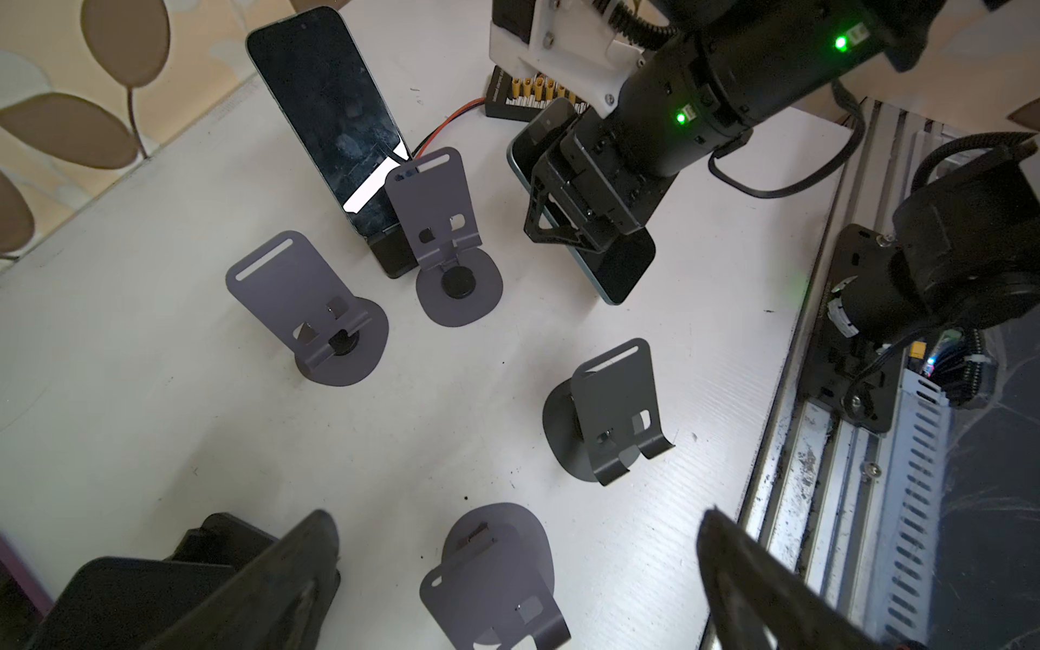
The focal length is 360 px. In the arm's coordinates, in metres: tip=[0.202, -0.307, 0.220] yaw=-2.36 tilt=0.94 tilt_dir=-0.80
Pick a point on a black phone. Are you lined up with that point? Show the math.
Black phone: pixel (305, 55)
Where the gripper would land if it went straight down: (515, 523)
Error right in the image ~ -0.154 m
Error up in the image ~ 0.282 m
Image right, in the arm's axes = (cos(yaw), sin(yaw)) = (cos(-2.36), sin(-2.36)) = (-0.710, -0.704)
Image up, in the arm's axes = (-sin(yaw), cos(yaw)) = (0.704, -0.710)
Move = error right * image right + error up * image up = -0.154 * (-0.710, -0.704) + 0.282 * (0.704, -0.710) = (0.308, -0.092) m
New position = tip + move = (0.202, -0.307) + (0.308, -0.092) = (0.510, -0.399) m
Distance to move = sqrt(0.308**2 + (-0.092)**2) = 0.321 m
Lined up (within 0.02 m)? 0.321 >= 0.02, so no
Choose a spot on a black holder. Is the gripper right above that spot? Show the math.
Black holder: pixel (428, 190)
Where the gripper would land if it went straight down: (515, 523)
Error right in the image ~ -0.066 m
Error up in the image ~ 0.206 m
Image right, in the arm's axes = (cos(yaw), sin(yaw)) = (cos(-2.36), sin(-2.36)) = (-0.710, -0.704)
Image up, in the arm's axes = (-sin(yaw), cos(yaw)) = (0.704, -0.710)
Move = error right * image right + error up * image up = -0.066 * (-0.710, -0.704) + 0.206 * (0.704, -0.710) = (0.192, -0.100) m
New position = tip + move = (0.202, -0.307) + (0.192, -0.100) = (0.394, -0.407) m
Distance to move = sqrt(0.192**2 + (-0.100)**2) = 0.216 m
Lined up (within 0.02 m)? 0.216 >= 0.02, so no
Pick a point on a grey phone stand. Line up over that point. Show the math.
Grey phone stand: pixel (333, 328)
Where the gripper would land if it went straight down: (515, 523)
Error right in the image ~ -0.143 m
Error up in the image ~ 0.127 m
Image right, in the arm's axes = (cos(yaw), sin(yaw)) = (cos(-2.36), sin(-2.36)) = (-0.710, -0.704)
Image up, in the arm's axes = (-sin(yaw), cos(yaw)) = (0.704, -0.710)
Move = error right * image right + error up * image up = -0.143 * (-0.710, -0.704) + 0.127 * (0.704, -0.710) = (0.191, 0.011) m
New position = tip + move = (0.202, -0.307) + (0.191, 0.011) = (0.393, -0.296) m
Distance to move = sqrt(0.191**2 + 0.011**2) = 0.191 m
Lined up to begin with (within 0.02 m)? 0.191 >= 0.02, so no
